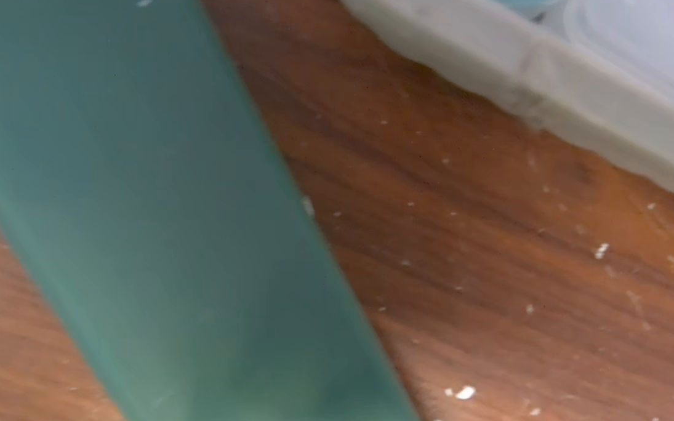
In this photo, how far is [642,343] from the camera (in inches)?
5.46

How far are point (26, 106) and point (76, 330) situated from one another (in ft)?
0.174

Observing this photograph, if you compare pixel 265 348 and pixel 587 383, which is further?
pixel 587 383

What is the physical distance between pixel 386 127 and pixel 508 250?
0.182 feet

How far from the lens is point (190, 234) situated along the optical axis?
0.356 feet

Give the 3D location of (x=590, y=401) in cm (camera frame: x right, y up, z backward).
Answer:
(9.2, -6.5, -13.8)

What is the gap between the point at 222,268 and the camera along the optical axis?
0.109 meters

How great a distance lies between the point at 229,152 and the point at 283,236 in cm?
2.4

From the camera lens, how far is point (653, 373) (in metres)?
0.139

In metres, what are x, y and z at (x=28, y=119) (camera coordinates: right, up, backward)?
(-0.074, 0.020, -0.107)

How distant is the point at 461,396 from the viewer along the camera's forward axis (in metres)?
0.136

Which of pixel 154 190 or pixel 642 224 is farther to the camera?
pixel 642 224

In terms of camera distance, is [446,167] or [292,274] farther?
[446,167]

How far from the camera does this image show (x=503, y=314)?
0.136 m

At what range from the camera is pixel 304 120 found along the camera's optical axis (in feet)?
0.435

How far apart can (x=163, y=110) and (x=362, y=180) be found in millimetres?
59

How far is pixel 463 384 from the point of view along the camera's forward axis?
0.447ft

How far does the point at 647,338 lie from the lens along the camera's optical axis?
139 mm

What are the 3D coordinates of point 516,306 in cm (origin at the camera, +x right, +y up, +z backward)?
(6.2, -3.1, -13.6)

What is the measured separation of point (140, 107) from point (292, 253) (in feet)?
0.163

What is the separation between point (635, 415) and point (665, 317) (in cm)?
3.5
